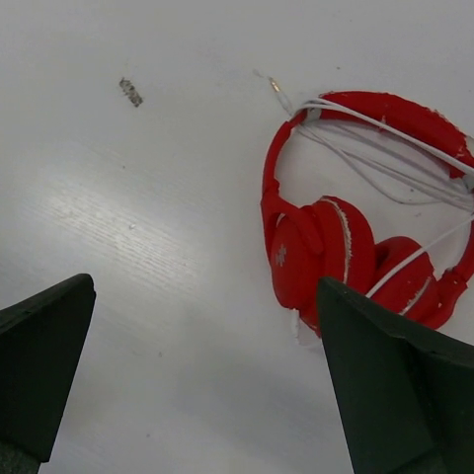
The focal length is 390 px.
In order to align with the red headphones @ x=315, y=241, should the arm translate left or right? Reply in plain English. Pretty sure it's right.
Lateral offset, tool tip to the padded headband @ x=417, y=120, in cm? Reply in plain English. Something like 16.2 centimetres to the right.
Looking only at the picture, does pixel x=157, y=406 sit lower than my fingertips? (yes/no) Yes.
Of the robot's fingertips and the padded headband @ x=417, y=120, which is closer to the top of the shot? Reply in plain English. The padded headband @ x=417, y=120 is nearer the top of the shot than the robot's fingertips.
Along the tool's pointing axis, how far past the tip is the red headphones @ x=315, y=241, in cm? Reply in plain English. The red headphones @ x=315, y=241 is 7.2 centimetres ahead.
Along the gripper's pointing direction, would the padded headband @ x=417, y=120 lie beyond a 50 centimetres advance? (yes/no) No.
